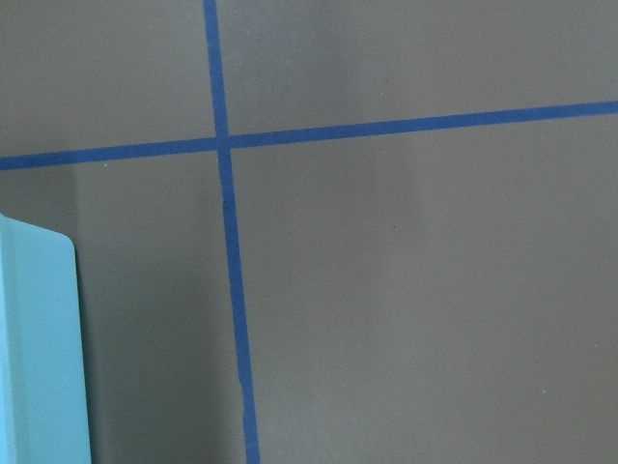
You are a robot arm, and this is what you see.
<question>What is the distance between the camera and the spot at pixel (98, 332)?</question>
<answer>Approximately 13.3 in</answer>
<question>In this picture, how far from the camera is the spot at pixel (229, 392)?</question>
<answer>Approximately 13.3 in</answer>
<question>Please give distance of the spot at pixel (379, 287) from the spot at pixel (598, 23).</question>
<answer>Approximately 11.2 in</answer>
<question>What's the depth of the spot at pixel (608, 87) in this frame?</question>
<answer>Approximately 14.3 in</answer>
